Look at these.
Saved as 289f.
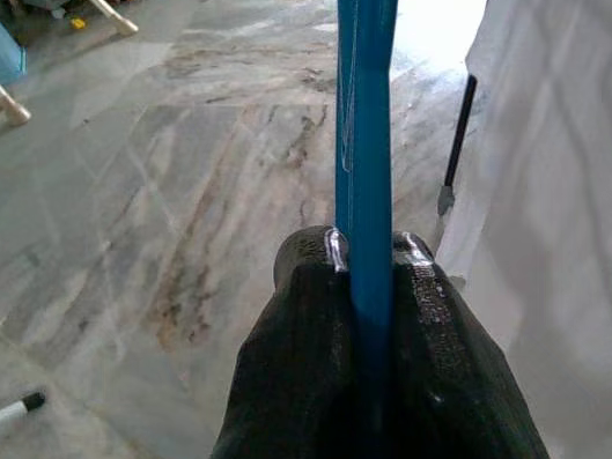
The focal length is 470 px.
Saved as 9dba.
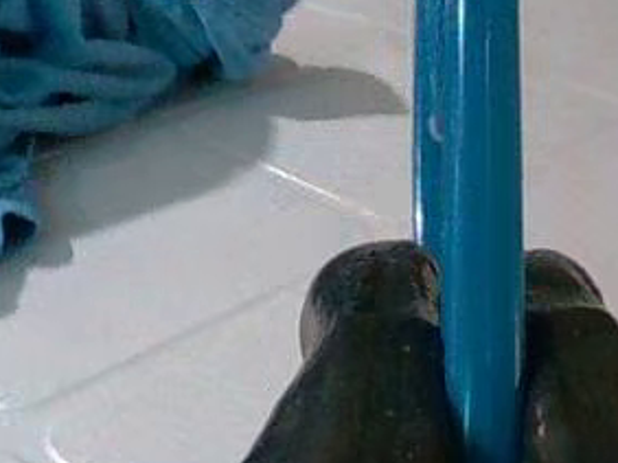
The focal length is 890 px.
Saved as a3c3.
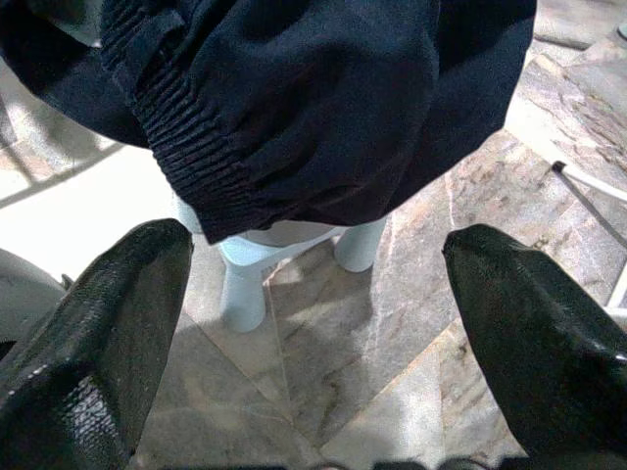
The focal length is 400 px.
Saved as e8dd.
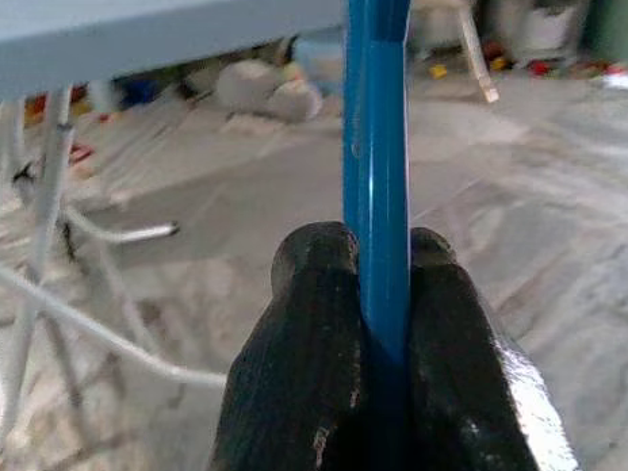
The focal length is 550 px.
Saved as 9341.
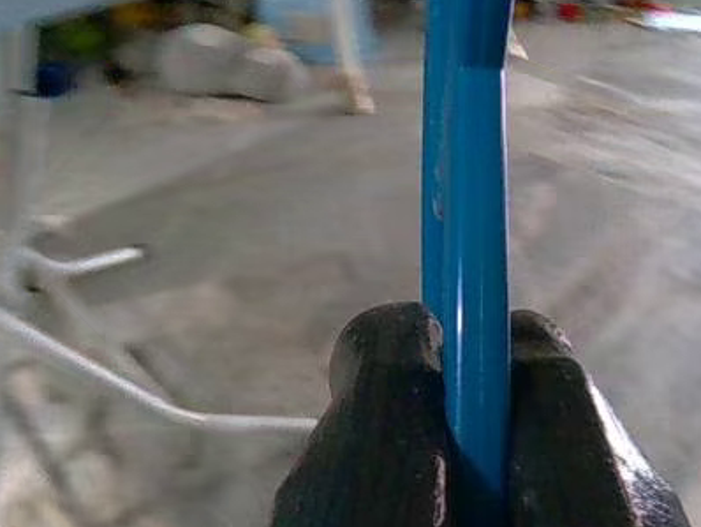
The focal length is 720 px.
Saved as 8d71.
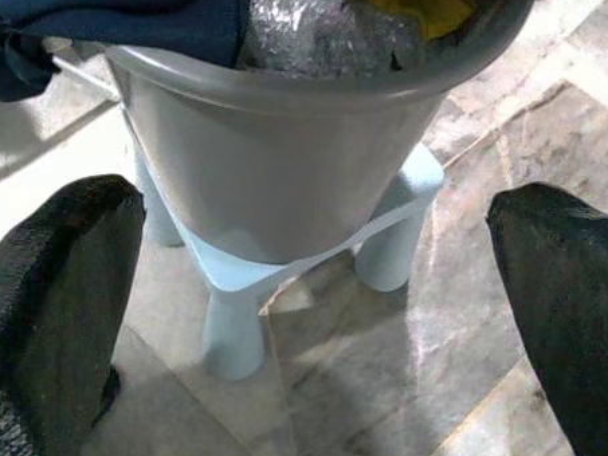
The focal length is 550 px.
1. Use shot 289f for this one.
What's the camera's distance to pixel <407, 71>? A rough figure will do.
1290mm from the camera.
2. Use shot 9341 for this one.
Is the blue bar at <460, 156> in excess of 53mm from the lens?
yes
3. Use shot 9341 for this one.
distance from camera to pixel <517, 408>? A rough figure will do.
It's roughly 68mm from the lens.
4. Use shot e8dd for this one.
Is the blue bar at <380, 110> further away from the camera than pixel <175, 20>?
no
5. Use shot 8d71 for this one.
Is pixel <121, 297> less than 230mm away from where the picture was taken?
yes
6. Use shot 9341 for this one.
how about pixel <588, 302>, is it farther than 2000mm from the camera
no
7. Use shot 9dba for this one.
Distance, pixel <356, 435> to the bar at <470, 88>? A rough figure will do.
About 32mm, straight-line.
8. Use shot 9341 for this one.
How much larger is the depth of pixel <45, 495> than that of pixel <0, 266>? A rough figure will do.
Something like 256mm.
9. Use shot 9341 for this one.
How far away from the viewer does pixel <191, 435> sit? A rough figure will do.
I'd say 1018mm.
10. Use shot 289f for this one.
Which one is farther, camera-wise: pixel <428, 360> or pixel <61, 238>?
Probably pixel <61, 238>.
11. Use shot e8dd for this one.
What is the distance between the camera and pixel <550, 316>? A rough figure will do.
About 1104mm from the camera.
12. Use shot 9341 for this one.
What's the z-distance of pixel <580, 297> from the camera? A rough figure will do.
Its depth is about 1196mm.
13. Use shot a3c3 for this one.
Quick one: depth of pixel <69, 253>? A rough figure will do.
Depth: 740mm.
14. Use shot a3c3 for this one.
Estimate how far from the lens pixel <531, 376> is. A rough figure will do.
Approximately 69mm.
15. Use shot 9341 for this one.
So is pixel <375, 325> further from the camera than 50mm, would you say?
yes
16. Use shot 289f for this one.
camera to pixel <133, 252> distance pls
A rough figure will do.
Close to 1040mm.
